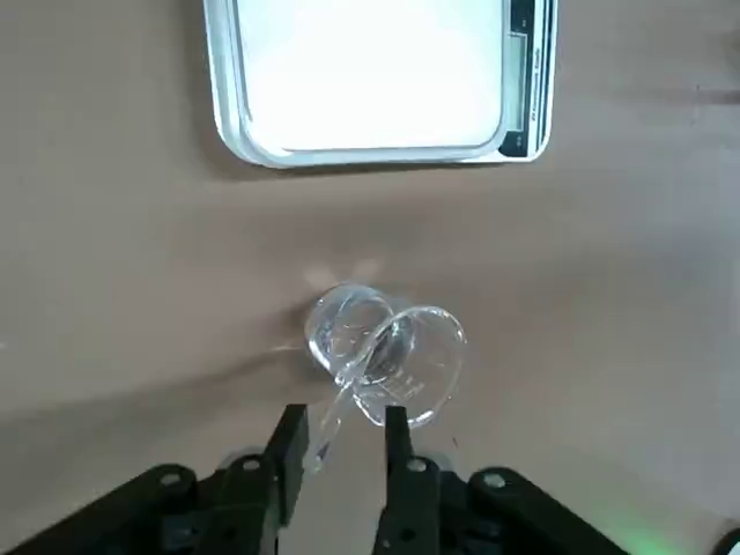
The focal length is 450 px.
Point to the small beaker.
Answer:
(387, 360)

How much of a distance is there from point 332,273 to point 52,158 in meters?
0.137

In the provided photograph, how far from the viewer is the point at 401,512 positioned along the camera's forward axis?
0.275 feet

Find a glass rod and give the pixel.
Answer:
[337,409]

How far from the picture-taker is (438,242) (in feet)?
0.923

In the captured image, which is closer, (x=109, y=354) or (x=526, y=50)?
(x=109, y=354)

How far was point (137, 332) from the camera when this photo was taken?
0.210 metres

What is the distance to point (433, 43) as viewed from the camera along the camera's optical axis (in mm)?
215

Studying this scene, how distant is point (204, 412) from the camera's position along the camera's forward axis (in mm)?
232

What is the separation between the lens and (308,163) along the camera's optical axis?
200 millimetres

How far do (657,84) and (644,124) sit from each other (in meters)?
0.032

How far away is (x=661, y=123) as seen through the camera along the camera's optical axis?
0.364 m

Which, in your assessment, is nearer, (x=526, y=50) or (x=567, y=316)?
(x=526, y=50)

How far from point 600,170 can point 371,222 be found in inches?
7.88

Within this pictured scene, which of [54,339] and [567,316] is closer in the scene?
[54,339]

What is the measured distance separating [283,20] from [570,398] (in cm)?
34.5

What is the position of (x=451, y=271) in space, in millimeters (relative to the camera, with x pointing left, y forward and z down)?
(-51, 290, -8)

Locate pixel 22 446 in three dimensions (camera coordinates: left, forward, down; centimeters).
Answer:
(15.5, 19.7, 7.2)

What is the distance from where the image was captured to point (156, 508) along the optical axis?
95 mm
